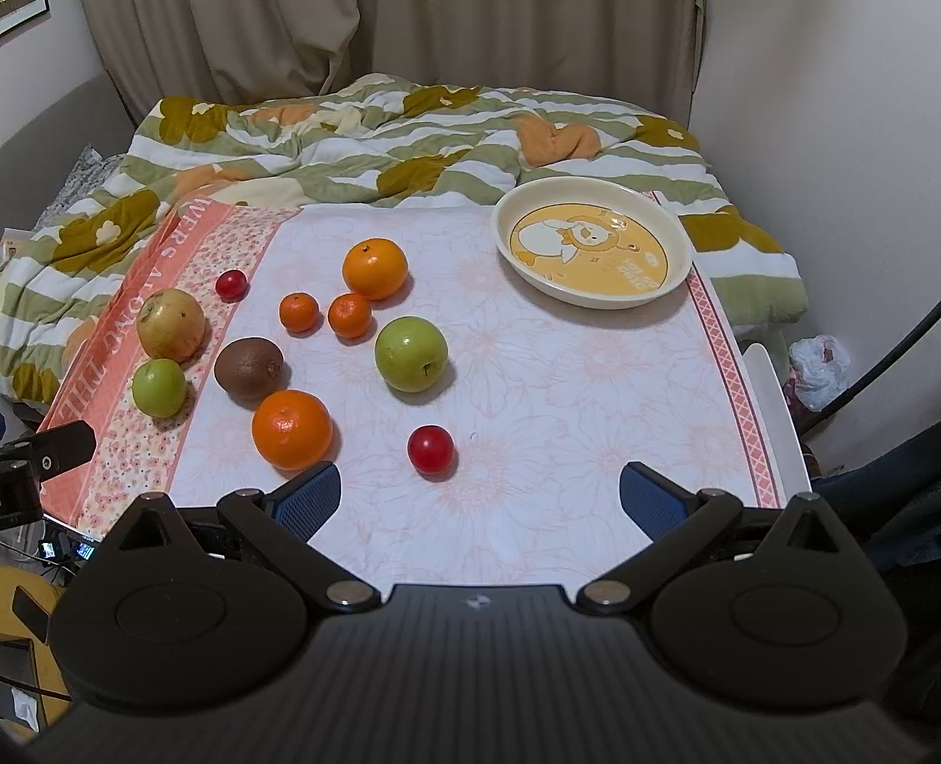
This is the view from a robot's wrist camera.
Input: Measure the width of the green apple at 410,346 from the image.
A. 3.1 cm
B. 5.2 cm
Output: B
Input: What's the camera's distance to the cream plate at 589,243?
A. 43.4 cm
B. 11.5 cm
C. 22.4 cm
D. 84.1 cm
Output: A
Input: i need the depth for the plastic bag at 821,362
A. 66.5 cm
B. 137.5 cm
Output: A
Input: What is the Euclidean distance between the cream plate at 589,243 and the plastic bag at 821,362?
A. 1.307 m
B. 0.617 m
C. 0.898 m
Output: B
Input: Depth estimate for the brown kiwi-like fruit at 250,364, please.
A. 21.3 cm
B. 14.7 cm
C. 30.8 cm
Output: C
